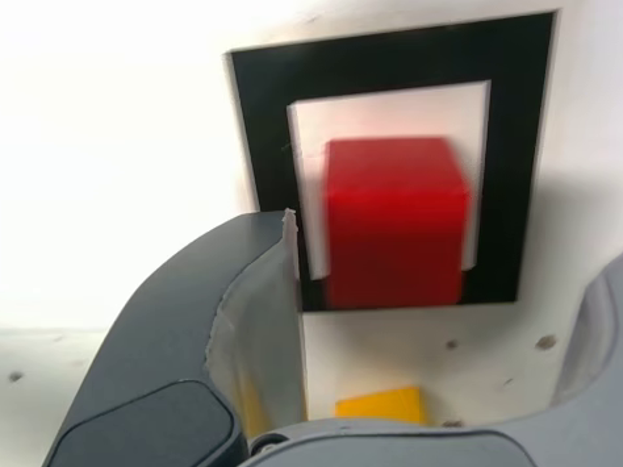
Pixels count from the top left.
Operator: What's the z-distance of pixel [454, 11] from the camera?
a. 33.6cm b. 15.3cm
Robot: b.
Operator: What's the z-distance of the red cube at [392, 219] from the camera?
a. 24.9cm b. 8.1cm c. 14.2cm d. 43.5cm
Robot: c.
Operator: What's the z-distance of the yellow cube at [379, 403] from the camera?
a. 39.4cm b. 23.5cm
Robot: b.
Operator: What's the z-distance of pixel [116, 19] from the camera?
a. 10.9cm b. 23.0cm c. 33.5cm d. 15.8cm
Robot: d.
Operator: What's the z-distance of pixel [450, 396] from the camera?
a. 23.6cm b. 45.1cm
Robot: a.
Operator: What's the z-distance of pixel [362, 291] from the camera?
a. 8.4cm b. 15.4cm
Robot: b.
